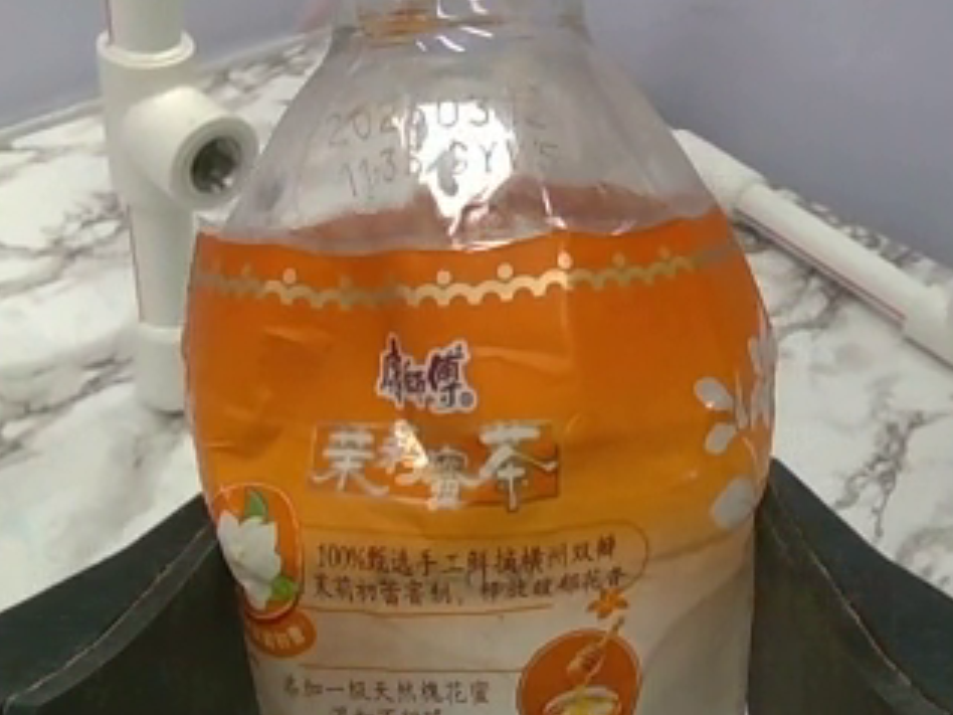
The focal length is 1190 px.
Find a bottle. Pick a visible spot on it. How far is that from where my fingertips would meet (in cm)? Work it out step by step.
Where the fingertips would meet: pixel (514, 487), depth: about 14.9 cm
Bottle: pixel (481, 345), depth: about 10.3 cm
Ahead = object depth - fingertip depth = 10.3 - 14.9 = -4.6 cm
Right of the fingertips: about -0.1 cm
Down from the fingertips: about -1.8 cm
Distance = sqrt(ahead^2 + right^2 + down^2) = sqrt((-4.6)^2 + (-0.1)^2 + (-1.8)^2) = 4.9 cm
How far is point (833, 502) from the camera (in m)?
0.555
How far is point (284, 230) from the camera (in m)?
0.109
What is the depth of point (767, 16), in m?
0.795
